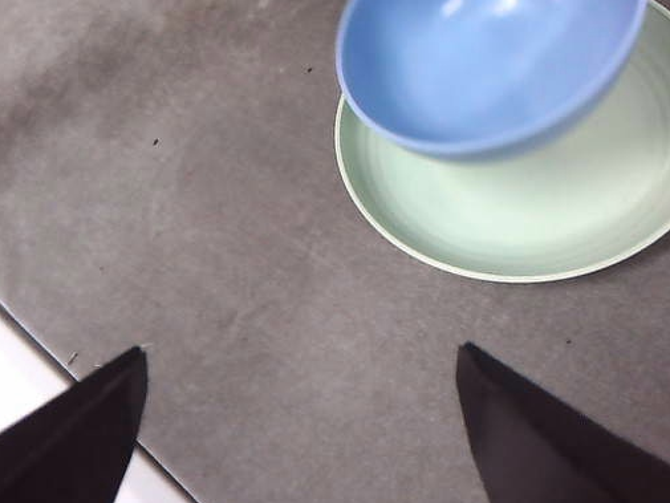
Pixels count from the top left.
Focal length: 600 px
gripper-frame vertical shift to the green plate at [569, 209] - down 0.04 m
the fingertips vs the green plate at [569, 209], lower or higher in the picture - lower
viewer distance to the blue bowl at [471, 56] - 0.31 m
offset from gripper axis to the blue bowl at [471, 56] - right 0.09 m, up 0.04 m
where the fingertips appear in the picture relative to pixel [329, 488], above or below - above
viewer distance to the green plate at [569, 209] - 0.32 m
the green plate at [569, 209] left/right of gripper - right
